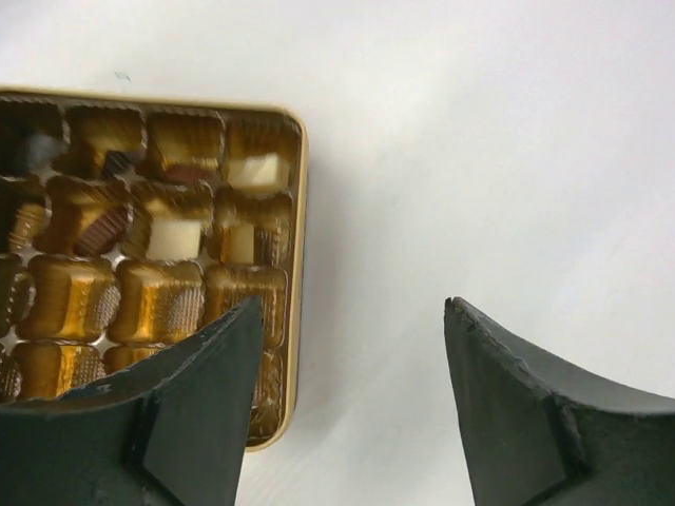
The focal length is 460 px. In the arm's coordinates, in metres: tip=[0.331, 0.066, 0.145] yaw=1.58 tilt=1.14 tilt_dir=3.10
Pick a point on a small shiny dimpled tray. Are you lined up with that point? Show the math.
Small shiny dimpled tray: at (118, 215)
Going straight down, the gripper lands at: (330, 337)
Gap right in the image ≈ -0.119 m
Gap up in the image ≈ 0.061 m
Image right, in the arm's axes = (cos(yaw), sin(yaw)) = (cos(1.58), sin(1.58)) = (-0.009, 1.000)
Image up, in the arm's axes = (-sin(yaw), cos(yaw)) = (-1.000, -0.009)
Move = gap right · image right + gap up · image up = -0.119 · (-0.009, 1.000) + 0.061 · (-1.000, -0.009) = (-0.060, -0.120) m
Goal = tip + move = (0.331, 0.066) + (-0.060, -0.120) = (0.271, -0.054) m
Distance to move = √((-0.060)² + (-0.120)²) = 0.134 m
Lined up (within 0.02 m)? 0.134 ≥ 0.02, so no
